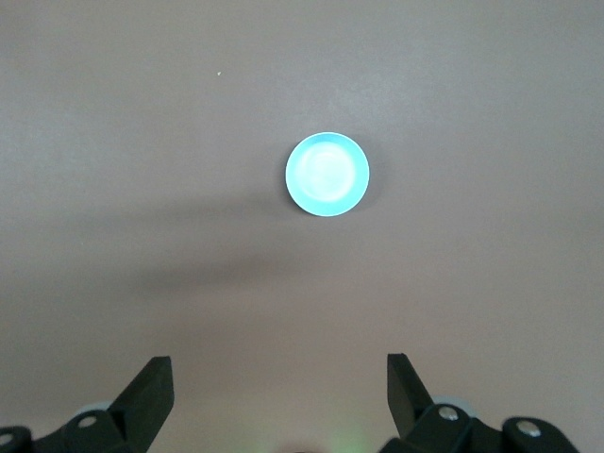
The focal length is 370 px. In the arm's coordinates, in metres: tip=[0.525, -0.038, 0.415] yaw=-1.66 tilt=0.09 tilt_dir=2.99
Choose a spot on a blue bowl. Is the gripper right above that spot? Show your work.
Blue bowl: pixel (327, 167)
Spot straight below the gripper: (296, 210)
Gap right in the image ≈ 0.048 m
Gap up in the image ≈ 0.067 m
Image right, in the arm's axes = (cos(yaw), sin(yaw)) = (cos(-1.66), sin(-1.66)) = (-0.089, -0.996)
Image up, in the arm's axes = (-sin(yaw), cos(yaw)) = (0.996, -0.089)
Move = gap right * image right + gap up * image up = 0.048 * (-0.089, -0.996) + 0.067 * (0.996, -0.089) = (0.062, -0.054) m
New position = tip + move = (0.525, -0.038) + (0.062, -0.054) = (0.587, -0.092) m
Distance to move = sqrt(0.062^2 + (-0.054)^2) = 0.082 m
Lined up (within 0.02 m)? 0.082 >= 0.02, so no
